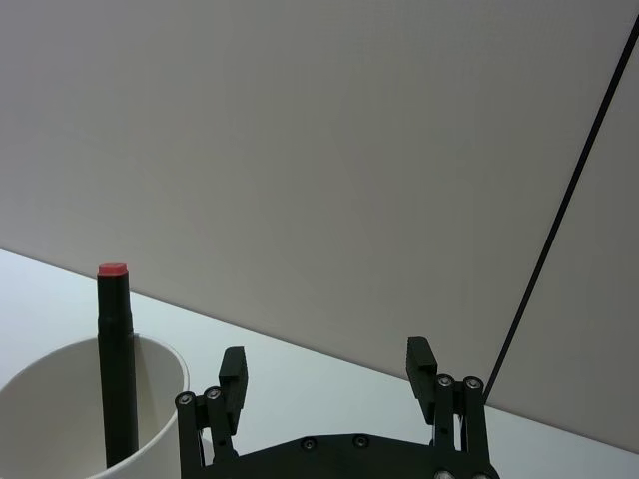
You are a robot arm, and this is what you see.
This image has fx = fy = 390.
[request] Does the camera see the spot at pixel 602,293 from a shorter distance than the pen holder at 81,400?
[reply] no
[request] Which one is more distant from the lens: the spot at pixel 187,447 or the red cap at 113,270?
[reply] the red cap at 113,270
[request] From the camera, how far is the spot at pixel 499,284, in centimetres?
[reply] roughly 28.1 centimetres
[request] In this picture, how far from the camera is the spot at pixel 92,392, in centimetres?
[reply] roughly 22.2 centimetres
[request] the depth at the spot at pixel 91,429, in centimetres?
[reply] roughly 22.6 centimetres
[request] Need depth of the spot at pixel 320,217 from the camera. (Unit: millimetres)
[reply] roughly 311 millimetres
